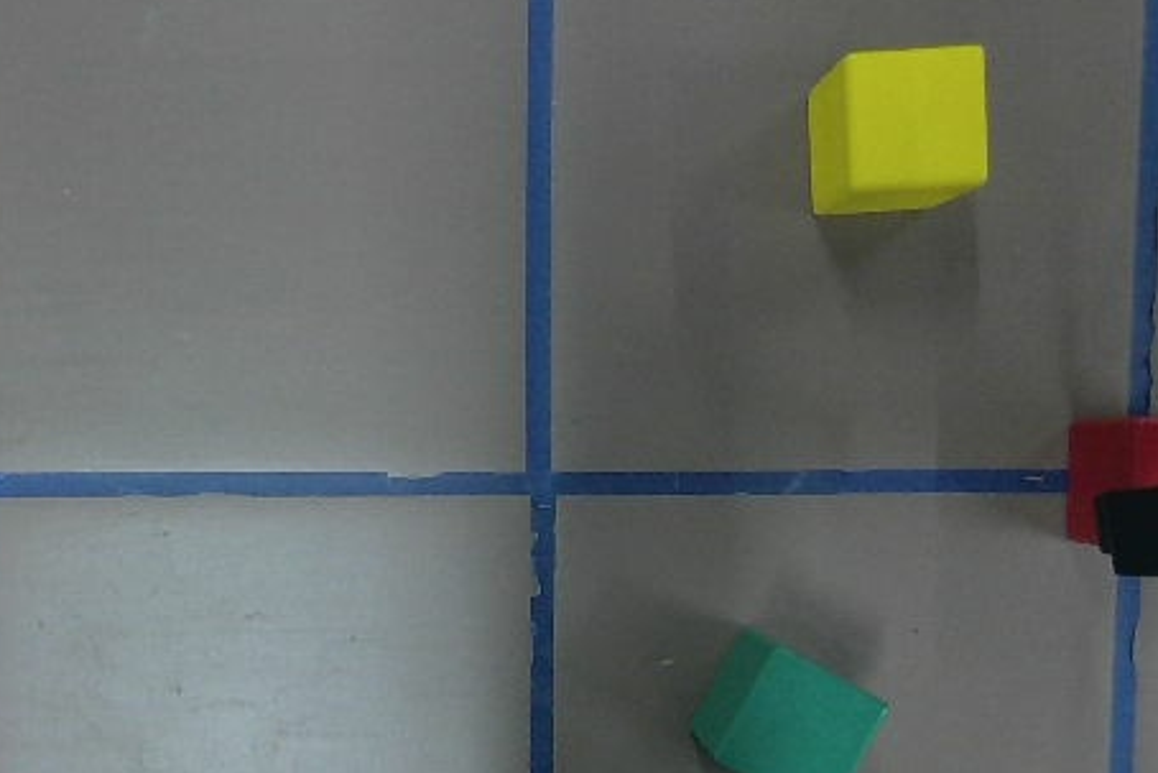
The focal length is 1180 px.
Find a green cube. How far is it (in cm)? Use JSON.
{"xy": [784, 723], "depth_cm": 43.7}
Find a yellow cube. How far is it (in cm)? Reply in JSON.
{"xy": [899, 116], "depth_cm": 42.3}
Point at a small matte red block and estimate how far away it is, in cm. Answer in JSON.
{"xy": [1118, 455], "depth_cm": 44.3}
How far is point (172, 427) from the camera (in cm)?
48.6
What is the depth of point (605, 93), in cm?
47.3
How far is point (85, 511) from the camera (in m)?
0.49
